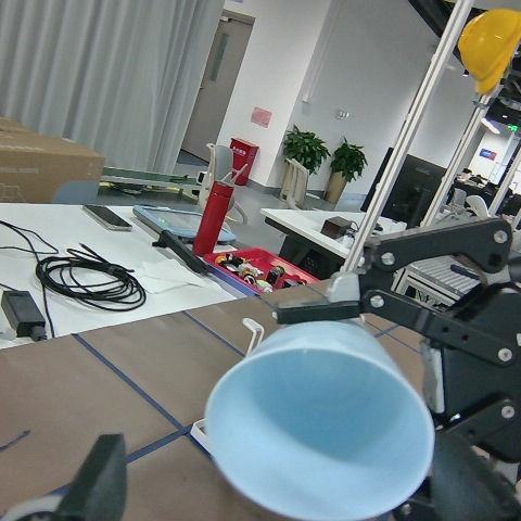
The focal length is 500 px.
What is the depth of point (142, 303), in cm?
107.7
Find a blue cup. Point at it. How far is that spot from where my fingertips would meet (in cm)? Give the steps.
Where the fingertips would meet: at (284, 443), depth: about 16.0 cm
Blue cup: at (321, 431), depth: about 20.1 cm
Ahead = object depth - fingertip depth = 20.1 - 16.0 = 4.1 cm
Right of the fingertips: about 1.8 cm
Down from the fingertips: about 1.0 cm
Distance = sqrt(ahead^2 + right^2 + down^2) = sqrt(4.1^2 + 1.8^2 + 1.0^2) = 4.6 cm
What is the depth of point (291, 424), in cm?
20.4
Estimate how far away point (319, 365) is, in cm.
20.0
